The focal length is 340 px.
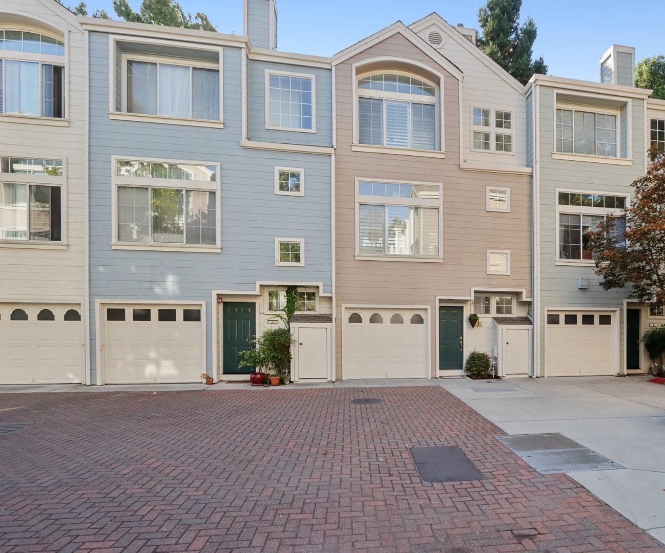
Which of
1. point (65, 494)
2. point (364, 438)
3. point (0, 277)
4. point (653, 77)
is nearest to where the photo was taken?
point (65, 494)

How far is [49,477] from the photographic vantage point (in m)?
4.20

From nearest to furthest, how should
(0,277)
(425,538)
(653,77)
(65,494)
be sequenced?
(425,538) < (65,494) < (0,277) < (653,77)

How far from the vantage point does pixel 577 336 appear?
35.7 feet

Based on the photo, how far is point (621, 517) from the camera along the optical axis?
3396 millimetres

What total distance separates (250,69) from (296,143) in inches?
99.0

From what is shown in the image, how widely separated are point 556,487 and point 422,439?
190 cm

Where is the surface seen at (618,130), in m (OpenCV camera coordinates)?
(9.80, -5.00, 11.55)

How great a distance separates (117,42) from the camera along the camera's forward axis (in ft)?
30.4

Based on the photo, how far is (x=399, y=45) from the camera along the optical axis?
34.4 feet

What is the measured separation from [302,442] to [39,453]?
3850 mm

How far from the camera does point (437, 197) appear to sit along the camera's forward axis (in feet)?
34.7

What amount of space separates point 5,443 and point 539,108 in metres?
15.3

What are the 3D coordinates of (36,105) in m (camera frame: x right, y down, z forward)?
(-8.12, -4.70, 9.23)

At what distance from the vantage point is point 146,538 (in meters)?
3.12

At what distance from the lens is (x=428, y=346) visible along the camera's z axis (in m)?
10.4

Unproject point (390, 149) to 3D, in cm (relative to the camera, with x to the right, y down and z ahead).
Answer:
(179, -392, 1036)

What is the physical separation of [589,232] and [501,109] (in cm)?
489

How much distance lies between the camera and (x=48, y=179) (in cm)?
907

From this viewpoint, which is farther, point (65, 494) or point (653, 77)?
point (653, 77)

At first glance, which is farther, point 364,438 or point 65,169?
point 65,169

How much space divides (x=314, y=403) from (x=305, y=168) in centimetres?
654

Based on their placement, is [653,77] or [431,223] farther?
[653,77]
